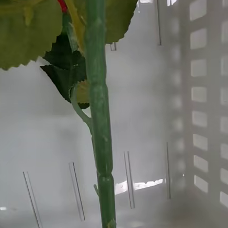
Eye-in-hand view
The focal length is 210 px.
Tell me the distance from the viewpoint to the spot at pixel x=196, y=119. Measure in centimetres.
About 21.3 centimetres
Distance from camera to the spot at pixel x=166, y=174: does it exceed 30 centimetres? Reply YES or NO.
NO
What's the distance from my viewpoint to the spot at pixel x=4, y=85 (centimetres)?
About 18.2 centimetres
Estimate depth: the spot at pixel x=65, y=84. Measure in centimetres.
About 17.9 centimetres
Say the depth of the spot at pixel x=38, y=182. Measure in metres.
About 0.202 metres
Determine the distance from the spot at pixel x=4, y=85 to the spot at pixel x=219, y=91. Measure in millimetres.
About 188 millimetres
